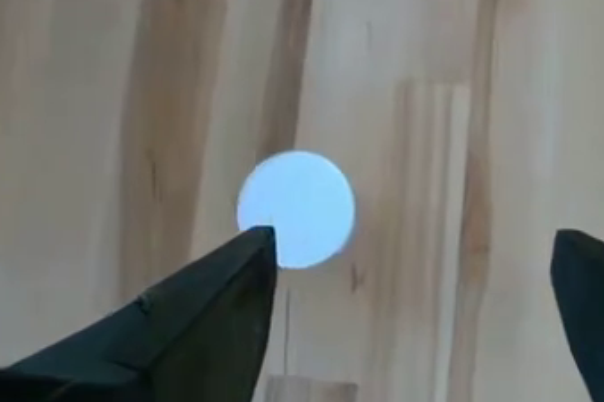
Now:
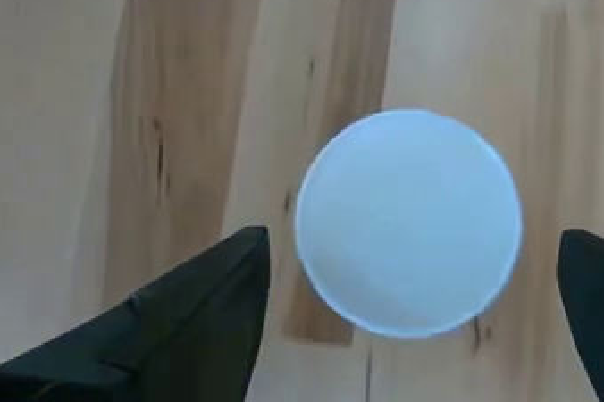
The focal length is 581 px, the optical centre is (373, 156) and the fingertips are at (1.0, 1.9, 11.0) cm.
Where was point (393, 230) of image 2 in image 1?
[289, 213]
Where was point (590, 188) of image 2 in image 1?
[425, 189]
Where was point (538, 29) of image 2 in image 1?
[394, 91]
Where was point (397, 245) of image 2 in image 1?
[292, 220]
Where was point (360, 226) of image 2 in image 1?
[272, 211]
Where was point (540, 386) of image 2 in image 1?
[393, 312]
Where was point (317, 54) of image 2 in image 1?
[253, 111]
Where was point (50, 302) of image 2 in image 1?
[83, 278]
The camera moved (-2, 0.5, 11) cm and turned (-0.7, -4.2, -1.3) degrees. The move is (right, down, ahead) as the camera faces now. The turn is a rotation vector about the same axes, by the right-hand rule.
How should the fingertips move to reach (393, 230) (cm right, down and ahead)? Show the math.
In image 1: (289, 213)
Lens distortion: small
With the camera's turn undone = (289, 213) rotated by (0.7, 4.2, 1.3) degrees = (331, 204)
Shift in x = 331 - 393 = -62 px
Pixels from centre = 331 - 373 = -42 px
Depth = (focal length * move right - pixels from centre * move ahead) / shift = (581 * (-2) - (-42) * 11) / (-62) = (-1162 - (-462)) / (-62) = -700 / (-62) = 11.3 cm
Right of the camera = (x - centre x) * depth / focal length = (393 - 373) * 11.3 / 581 = 0.4 cm
Down from the camera = (y - centre y) * depth / focal length = (230 - 156) * 11.3 / 581 = 1.4 cm
From the fingertips = (right, down, depth) - fingertips = (0.4, 1.4, 11.3) - (1.0, 1.9, 11.0) = (-0.6, -0.5, 0.3) cm
Between the fingers? yes
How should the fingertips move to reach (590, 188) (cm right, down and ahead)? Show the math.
In image 1: (425, 189)
Lens distortion: small
With the camera's turn undone = (425, 189) rotated by (0.7, 4.2, 1.3) degrees = (468, 184)
Shift in x = 468 - 590 = -122 px
Pixels from centre = 468 - 373 = 95 px
Depth = (focal length * move right - pixels from centre * move ahead) / shift = (581 * (-2) - 95 * 11) / (-122) = (-1162 - 1045) / (-122) = -2207 / (-122) = 18.1 cm
Right of the camera = (x - centre x) * depth / focal length = (590 - 373) * 18.1 / 581 = 6.8 cm
Down from the camera = (y - centre y) * depth / focal length = (188 - 156) * 18.1 / 581 = 1.0 cm
From the fingertips = (right, down, depth) - fingertips = (6.8, 1.0, 18.1) - (1.0, 1.9, 11.0) = (5.8, -0.9, 7.1) cm
Between the fingers? no
